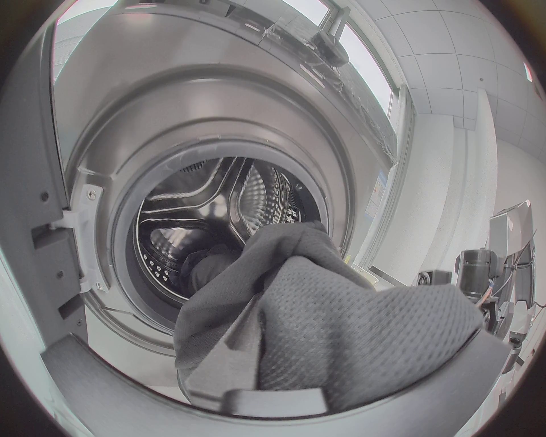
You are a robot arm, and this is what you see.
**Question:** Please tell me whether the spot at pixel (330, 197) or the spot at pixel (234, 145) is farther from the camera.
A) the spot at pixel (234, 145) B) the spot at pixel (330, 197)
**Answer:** B

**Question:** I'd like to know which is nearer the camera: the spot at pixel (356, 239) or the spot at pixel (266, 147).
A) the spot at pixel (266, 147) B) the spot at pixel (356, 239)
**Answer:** A

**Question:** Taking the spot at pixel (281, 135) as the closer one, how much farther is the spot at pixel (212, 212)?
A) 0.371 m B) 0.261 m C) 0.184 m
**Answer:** B

